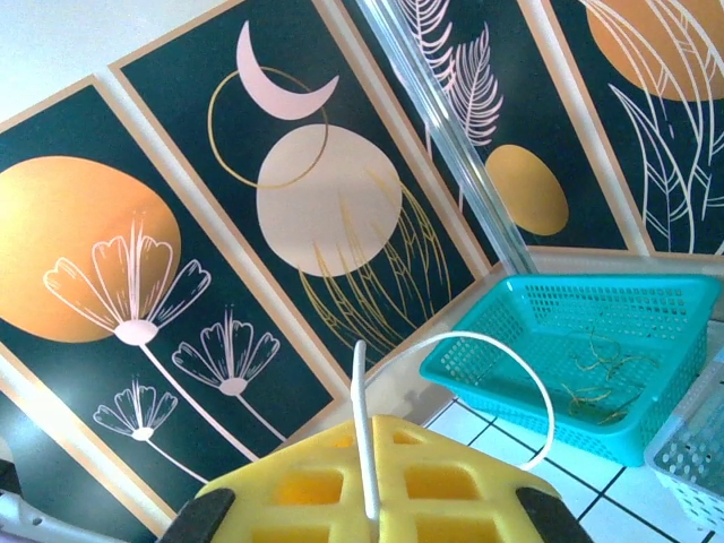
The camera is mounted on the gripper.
| the spot at pixel x=329, y=266 distance from lens | 30.1 in |
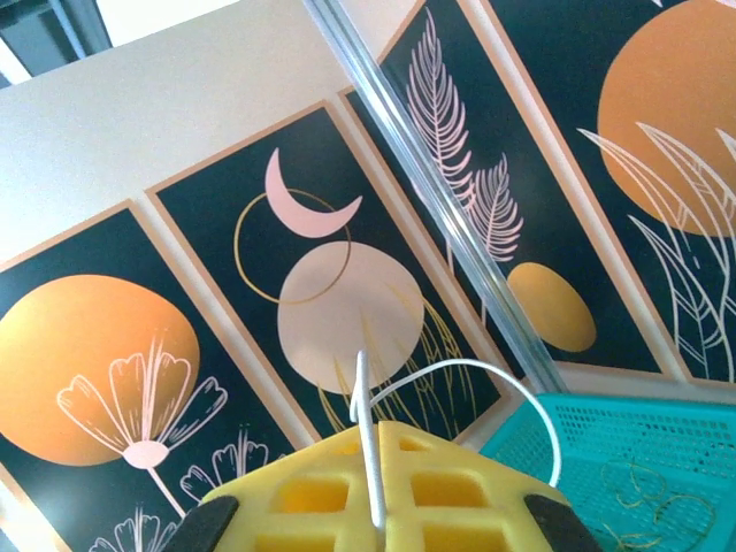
| the spot at pixel x=70, y=477 distance from lens | 23.9 in |
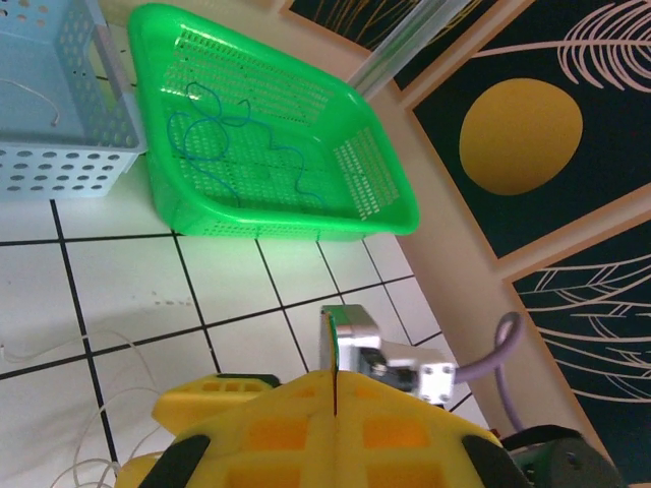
| the spot at pixel x=181, y=238 distance from lens | 16.2 in |
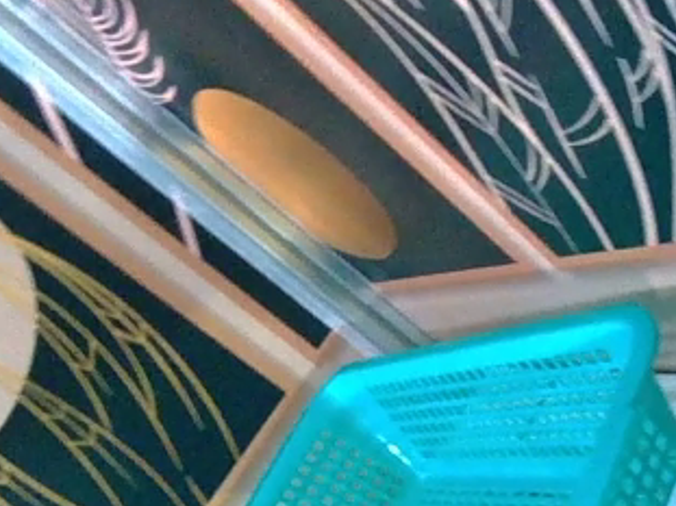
| the spot at pixel x=235, y=296 distance from lens | 28.4 in |
